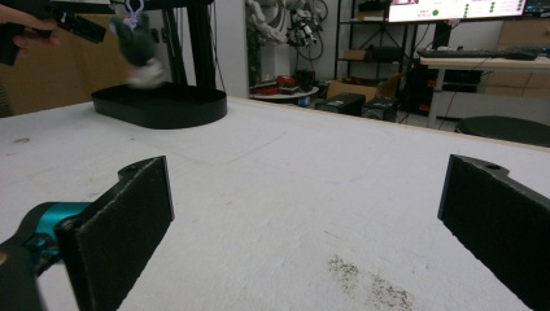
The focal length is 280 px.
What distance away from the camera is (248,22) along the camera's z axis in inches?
107.04

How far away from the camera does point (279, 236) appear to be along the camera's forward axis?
199mm

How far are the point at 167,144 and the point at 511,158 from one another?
0.40 metres

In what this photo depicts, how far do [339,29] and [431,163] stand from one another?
2956 mm

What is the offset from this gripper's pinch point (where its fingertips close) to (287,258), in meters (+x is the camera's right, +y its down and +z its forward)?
(-0.001, 0.059, 0.067)

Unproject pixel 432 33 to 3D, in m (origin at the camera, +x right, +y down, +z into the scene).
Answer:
(1.478, -1.144, 2.621)

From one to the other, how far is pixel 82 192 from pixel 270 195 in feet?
0.57

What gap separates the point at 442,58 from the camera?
48.23 inches

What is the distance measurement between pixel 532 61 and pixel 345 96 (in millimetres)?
956

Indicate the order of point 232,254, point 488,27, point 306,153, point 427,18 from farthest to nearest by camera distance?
point 488,27 → point 427,18 → point 306,153 → point 232,254

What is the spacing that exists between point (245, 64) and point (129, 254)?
2645 millimetres

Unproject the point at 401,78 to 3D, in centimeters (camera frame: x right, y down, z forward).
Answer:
(116.2, -70.4, 257.5)

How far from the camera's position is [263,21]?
270.7 centimetres

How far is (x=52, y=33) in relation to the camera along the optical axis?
0.41m

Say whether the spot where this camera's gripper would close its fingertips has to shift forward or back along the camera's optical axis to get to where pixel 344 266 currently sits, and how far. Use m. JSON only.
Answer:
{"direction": "forward", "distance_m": 0.060}

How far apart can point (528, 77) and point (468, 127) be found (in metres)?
1.23

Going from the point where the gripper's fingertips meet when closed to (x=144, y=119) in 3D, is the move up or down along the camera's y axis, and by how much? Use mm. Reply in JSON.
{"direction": "up", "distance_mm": 60}

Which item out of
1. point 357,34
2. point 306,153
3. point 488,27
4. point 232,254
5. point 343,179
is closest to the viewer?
point 232,254

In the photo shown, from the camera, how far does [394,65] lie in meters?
2.83

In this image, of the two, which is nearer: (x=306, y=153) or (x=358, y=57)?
(x=306, y=153)

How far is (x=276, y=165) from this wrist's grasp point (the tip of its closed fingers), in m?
0.19

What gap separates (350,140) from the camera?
36.0 centimetres

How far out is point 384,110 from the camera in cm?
165.7

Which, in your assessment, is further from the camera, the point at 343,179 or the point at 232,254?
the point at 343,179

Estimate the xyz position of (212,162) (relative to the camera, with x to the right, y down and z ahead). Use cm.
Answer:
(-6.9, 0.8, 31.2)

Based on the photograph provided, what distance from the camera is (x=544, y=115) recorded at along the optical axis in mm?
1447

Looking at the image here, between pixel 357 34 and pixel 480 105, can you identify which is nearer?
pixel 480 105
